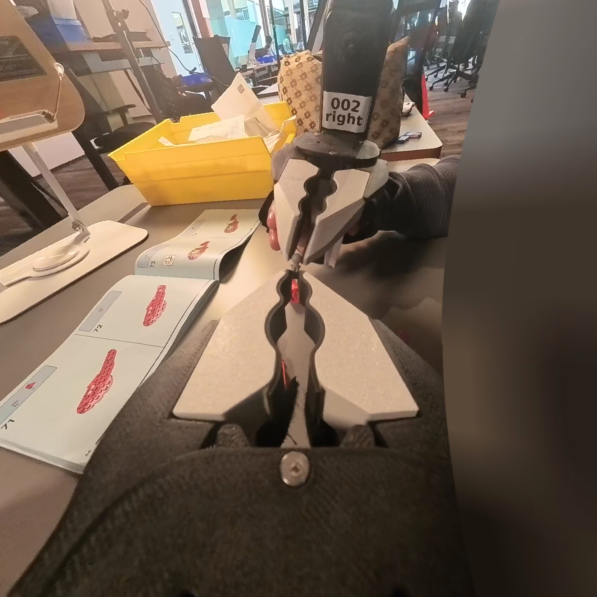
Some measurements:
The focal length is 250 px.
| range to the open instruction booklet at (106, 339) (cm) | 25.1 |
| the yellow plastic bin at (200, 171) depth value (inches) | 17.0 |
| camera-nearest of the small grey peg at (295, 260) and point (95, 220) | small grey peg at (295, 260) |
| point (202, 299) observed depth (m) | 0.275 |
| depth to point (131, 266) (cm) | 35.2 |
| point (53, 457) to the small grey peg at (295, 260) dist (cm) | 22.0 |
